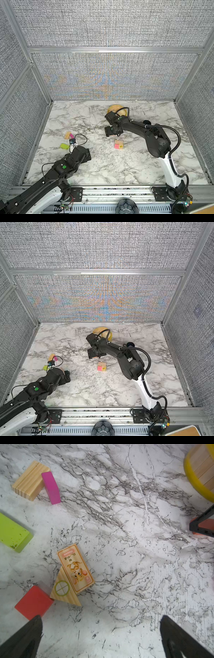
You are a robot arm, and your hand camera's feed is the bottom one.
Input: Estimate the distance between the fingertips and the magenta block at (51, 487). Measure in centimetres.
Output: ~17.4 centimeters
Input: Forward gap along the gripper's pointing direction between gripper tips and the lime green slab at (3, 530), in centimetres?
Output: ~9.3 centimeters
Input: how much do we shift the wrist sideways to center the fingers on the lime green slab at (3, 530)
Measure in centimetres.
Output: left 12.5 centimeters
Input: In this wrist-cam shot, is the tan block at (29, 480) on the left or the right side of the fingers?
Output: left
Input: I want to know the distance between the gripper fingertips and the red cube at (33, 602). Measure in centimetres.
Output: ~9.2 centimeters
